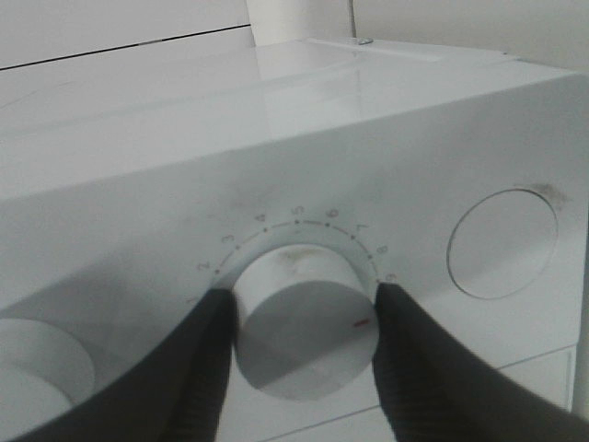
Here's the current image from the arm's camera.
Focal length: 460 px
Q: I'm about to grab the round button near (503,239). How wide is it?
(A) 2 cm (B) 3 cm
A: B
